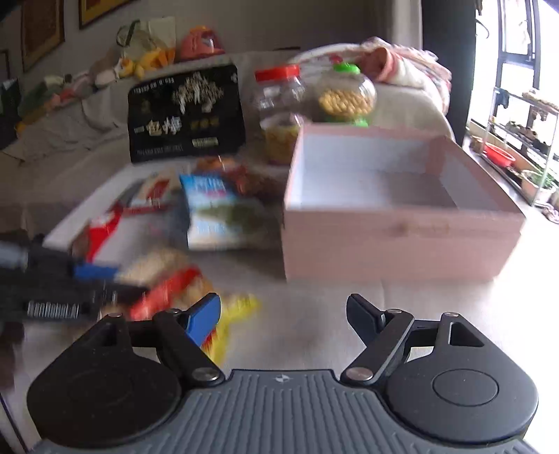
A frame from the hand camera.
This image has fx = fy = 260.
Along the viewing direction, how far away is the spot at pixel x=302, y=363?

0.150 m

Check: the spot at pixel x=438, y=81 nearer than 0.2 m to camera?

No

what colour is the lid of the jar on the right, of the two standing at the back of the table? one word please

green

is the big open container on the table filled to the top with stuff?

no, it's not filled up

How far from the camera would you say the pink box at pixel x=402, y=241 is?

0.171 m

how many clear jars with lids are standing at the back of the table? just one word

two

please estimate depth for the spot at pixel x=400, y=38

0.535 m

